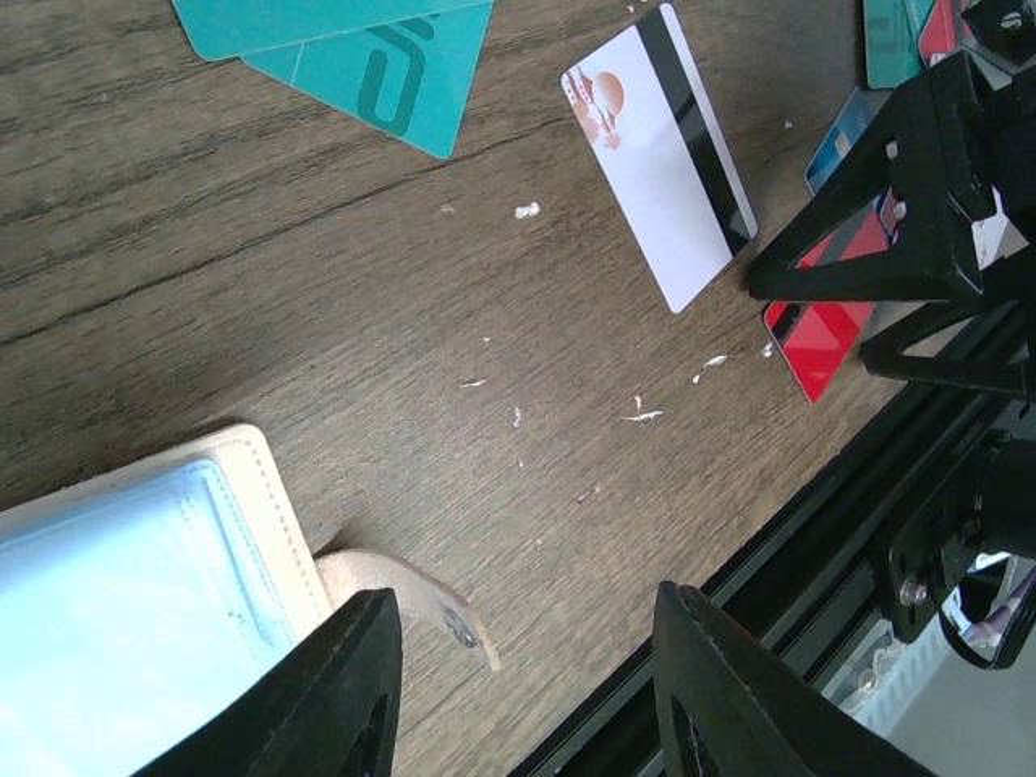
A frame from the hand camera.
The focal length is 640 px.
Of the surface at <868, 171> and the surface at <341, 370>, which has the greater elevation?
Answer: It's the surface at <868, 171>.
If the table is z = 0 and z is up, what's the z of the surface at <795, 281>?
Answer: It's 2.3 centimeters up.
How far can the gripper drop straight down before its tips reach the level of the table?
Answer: I'd estimate 8.2 centimeters.
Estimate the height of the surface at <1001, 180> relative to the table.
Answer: Its height is 7.1 centimeters.
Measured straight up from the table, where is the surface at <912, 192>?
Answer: Its height is 6.2 centimeters.
